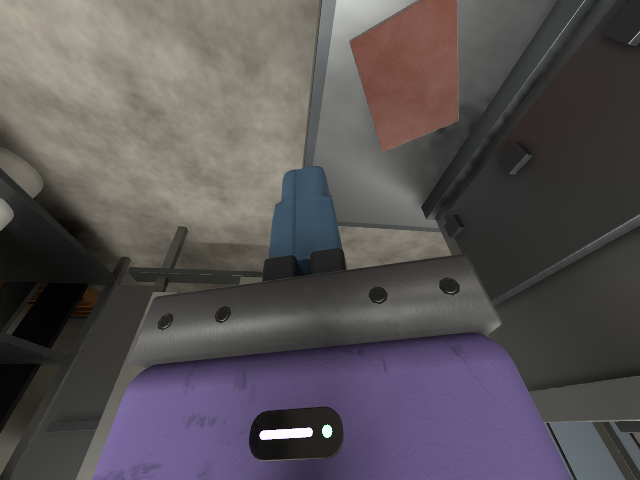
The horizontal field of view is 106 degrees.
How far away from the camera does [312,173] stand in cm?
10.9

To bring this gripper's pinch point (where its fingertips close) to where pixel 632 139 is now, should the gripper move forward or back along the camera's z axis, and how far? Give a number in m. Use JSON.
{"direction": "forward", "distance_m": 0.146}

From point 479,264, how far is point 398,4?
467mm

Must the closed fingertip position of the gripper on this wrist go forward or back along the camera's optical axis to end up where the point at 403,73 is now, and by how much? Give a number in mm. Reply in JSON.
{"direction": "forward", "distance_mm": 294}

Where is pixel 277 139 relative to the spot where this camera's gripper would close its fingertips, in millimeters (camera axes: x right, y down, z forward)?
(-247, -571, 1291)

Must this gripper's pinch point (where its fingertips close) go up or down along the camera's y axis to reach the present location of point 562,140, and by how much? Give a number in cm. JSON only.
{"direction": "up", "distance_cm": 12.0}

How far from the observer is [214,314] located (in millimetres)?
68

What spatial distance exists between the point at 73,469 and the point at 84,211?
5.209ft

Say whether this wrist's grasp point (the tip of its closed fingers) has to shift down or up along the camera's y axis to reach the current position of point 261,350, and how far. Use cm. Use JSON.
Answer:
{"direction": "down", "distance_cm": 5.1}

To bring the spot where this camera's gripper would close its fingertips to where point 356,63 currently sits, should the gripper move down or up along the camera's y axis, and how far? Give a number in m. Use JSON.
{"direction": "up", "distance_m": 0.277}

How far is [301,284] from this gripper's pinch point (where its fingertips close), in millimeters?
71

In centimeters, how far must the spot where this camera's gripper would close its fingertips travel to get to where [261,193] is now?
169.5

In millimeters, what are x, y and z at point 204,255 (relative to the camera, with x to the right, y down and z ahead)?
(-1117, 150, 2323)

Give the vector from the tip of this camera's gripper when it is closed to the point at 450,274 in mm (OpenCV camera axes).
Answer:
(39, 32, -67)

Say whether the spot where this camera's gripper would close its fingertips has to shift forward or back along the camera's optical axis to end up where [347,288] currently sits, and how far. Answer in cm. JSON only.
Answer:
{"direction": "back", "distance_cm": 6.4}

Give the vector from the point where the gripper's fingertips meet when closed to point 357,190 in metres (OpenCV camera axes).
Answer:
(0.106, -0.111, 0.521)

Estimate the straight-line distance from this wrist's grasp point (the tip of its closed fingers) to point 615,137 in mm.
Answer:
407

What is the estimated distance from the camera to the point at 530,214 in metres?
0.39

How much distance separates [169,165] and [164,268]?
703 millimetres

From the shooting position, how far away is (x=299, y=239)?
0.289 ft
